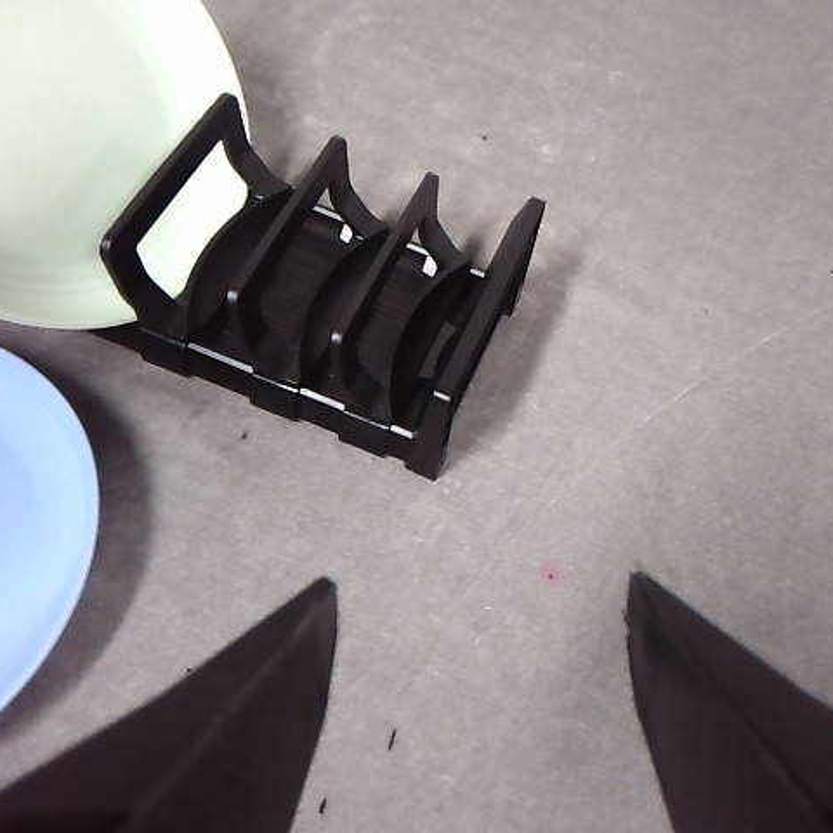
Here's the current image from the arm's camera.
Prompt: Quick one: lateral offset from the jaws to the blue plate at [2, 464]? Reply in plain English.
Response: The lateral offset of the blue plate from the gripper fingertips is 0.211 m left.

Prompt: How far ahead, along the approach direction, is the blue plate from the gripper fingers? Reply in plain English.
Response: Only counting the approach direction, the blue plate is forward of the fingertip plane by 0.212 m.

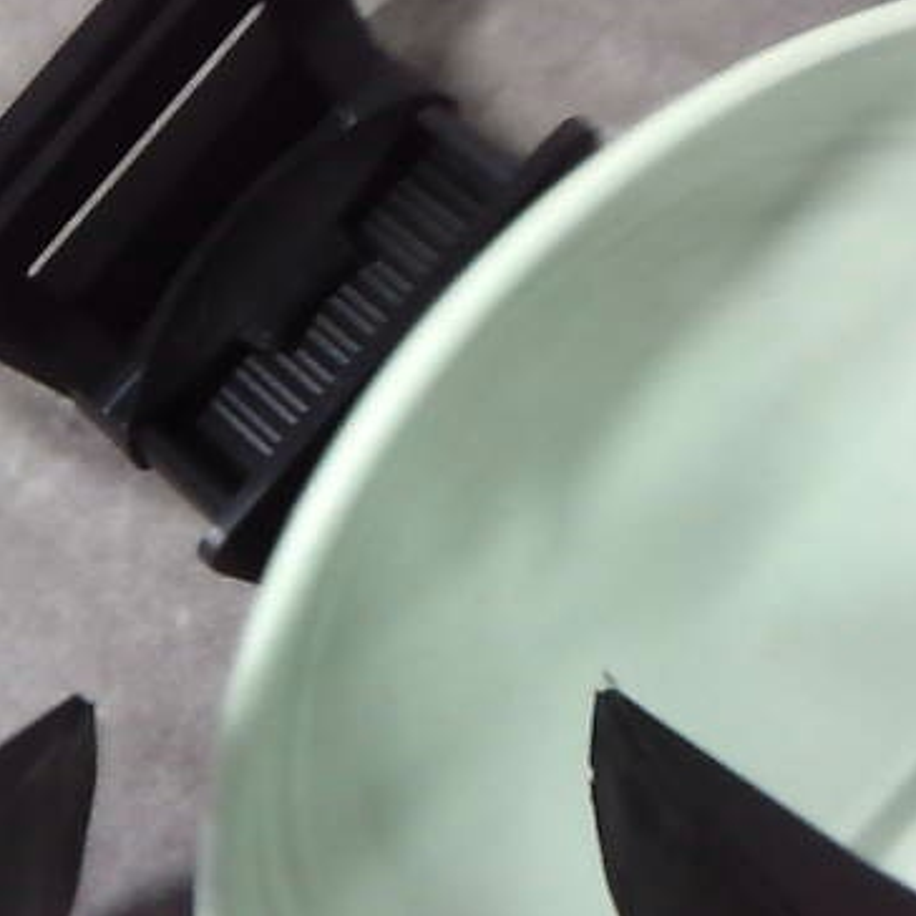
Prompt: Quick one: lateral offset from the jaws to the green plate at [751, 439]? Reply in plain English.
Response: The lateral offset of the green plate from the gripper fingertips is 0.058 m right.

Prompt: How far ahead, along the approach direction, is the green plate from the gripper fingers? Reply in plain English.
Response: Only counting the approach direction, the green plate is forward of the fingertip plane by 0.047 m.

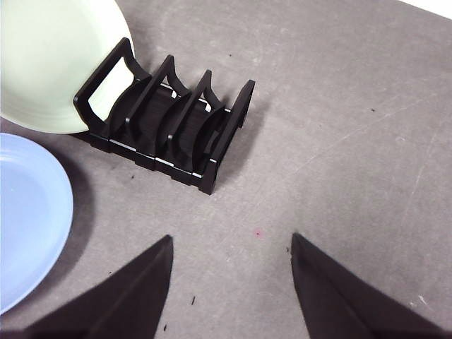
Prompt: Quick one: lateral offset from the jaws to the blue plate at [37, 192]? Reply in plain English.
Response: The lateral offset of the blue plate from the gripper fingertips is 0.210 m left.

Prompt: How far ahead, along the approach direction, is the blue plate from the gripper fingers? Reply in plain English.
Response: Only counting the approach direction, the blue plate is forward of the fingertip plane by 0.208 m.

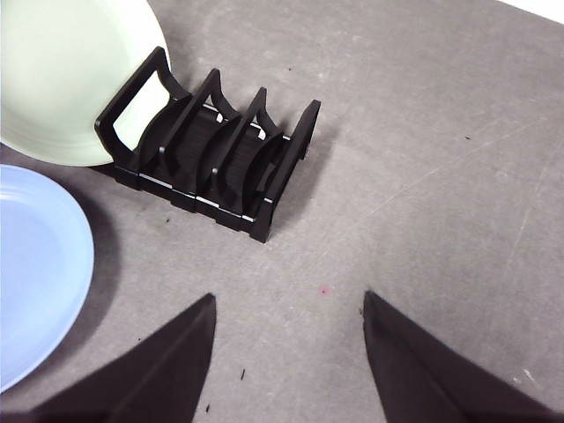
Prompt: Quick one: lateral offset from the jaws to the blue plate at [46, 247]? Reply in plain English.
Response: The lateral offset of the blue plate from the gripper fingertips is 0.209 m left.

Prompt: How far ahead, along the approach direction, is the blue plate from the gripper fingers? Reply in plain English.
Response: Only counting the approach direction, the blue plate is forward of the fingertip plane by 0.204 m.

